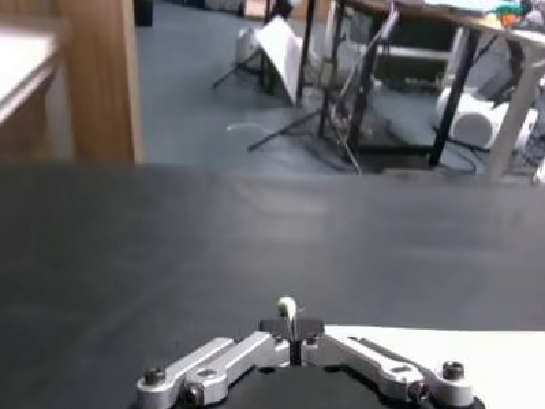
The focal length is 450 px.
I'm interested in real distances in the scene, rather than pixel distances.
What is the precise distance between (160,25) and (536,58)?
417.8 cm

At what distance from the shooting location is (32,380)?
20.3 centimetres

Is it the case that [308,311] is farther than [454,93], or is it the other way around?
[454,93]

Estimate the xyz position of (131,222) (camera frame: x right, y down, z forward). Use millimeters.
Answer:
(-99, 13, 316)

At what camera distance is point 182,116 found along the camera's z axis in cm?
267.1

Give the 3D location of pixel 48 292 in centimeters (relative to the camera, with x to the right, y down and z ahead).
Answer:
(-12.6, 4.9, 25.0)

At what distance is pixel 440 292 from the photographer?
0.950 feet

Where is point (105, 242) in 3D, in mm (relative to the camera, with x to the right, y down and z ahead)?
(-109, 25, 294)

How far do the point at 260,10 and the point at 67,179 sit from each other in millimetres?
5519

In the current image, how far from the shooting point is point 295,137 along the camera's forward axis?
254.4cm

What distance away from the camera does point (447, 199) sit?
39.6 cm

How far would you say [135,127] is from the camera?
2.753 ft

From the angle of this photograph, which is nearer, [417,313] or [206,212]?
[417,313]

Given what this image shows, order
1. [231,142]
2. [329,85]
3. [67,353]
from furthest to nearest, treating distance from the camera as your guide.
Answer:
[231,142], [329,85], [67,353]

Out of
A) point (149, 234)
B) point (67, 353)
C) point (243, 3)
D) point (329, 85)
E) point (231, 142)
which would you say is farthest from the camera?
point (243, 3)

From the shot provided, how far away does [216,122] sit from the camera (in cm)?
266.8

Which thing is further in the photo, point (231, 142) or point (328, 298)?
point (231, 142)

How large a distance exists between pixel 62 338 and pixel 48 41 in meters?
0.662

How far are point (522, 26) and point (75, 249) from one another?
1590 millimetres

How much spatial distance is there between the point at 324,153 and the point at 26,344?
2.248 m

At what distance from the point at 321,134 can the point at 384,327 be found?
2220 millimetres

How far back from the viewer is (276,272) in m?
0.288

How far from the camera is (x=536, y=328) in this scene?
0.272 metres
